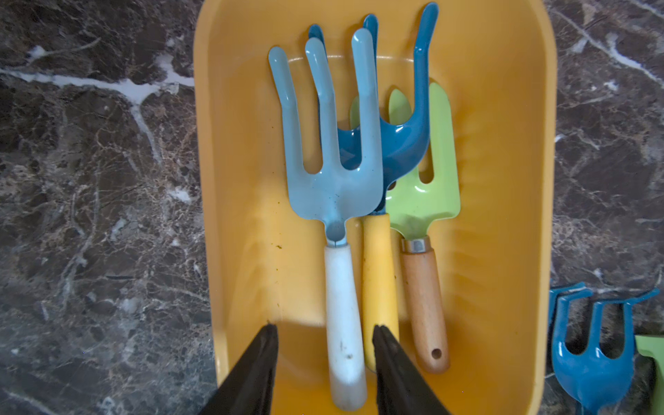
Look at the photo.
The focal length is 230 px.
What is the light-blue hand rake at <333, 186>'s position relative to the fingertips, in the tool frame? (in cm) Answer in JSON. Positive means right and up and forward.
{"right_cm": 0.5, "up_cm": 3.1, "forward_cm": 7.6}
How far laterally do the gripper fingers have to travel to be aligned with the lime-green rake at <424, 201>? (in cm) Answer in JSON. Positive means right.
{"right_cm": 6.8}
In this picture, the dark-blue rake at <395, 143> is left of the gripper or right? Answer in JSON.
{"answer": "right"}
What is the depth gap between the gripper fingertips and the lime-green rake at <424, 201>, along the approach direction only? (in cm) Answer in JSON.
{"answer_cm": 8.4}
In the tool frame, what's the up-or-down component of the offset to the dark-blue rake at <395, 143> from the tool axis? (in cm) Answer in JSON. Count up as positive.
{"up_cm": 5.5}
I'd like the distance from the camera to the dark-blue rake at <395, 143>. (in cm) Answer in JSON.
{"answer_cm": 14.7}
